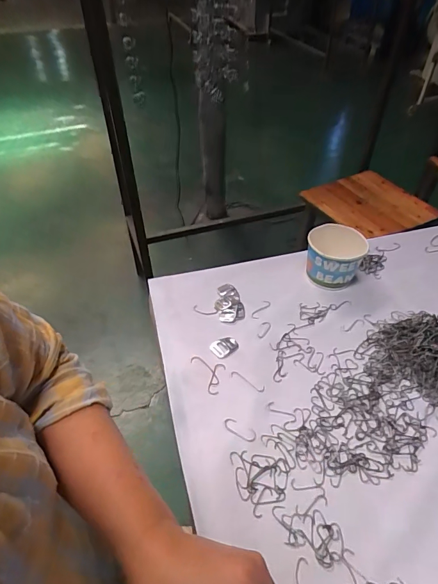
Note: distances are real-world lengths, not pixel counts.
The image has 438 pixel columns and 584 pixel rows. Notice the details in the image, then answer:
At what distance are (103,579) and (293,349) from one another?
347 millimetres

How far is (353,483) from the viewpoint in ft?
1.390

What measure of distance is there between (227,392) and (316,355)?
5.59 inches

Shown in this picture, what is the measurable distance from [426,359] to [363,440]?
0.481ft

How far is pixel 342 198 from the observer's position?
1.125 meters

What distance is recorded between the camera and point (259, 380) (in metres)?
0.510

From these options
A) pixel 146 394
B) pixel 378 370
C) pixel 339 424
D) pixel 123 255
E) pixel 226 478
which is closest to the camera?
pixel 226 478

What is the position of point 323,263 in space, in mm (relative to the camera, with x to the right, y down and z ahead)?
(165, -45, 600)

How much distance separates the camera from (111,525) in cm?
26.6

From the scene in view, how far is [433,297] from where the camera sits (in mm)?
621

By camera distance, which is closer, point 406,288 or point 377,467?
point 377,467

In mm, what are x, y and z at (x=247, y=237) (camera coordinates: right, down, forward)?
(136, -258, 1805)

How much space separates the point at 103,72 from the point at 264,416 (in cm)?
98.1

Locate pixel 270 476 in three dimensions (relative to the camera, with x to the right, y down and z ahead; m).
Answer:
(0.058, 0.208, 0.428)

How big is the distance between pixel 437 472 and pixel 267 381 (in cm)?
21.6

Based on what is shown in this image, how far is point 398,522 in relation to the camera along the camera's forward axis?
39.6 cm

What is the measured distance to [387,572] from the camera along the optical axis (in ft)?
1.193

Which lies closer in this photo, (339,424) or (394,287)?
(339,424)

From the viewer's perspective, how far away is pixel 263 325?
0.581 m

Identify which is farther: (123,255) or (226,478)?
(123,255)

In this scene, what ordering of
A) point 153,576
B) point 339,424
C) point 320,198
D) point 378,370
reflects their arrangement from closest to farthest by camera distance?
point 153,576, point 339,424, point 378,370, point 320,198

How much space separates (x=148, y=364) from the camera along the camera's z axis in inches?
58.86

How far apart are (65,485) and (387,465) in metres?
0.345
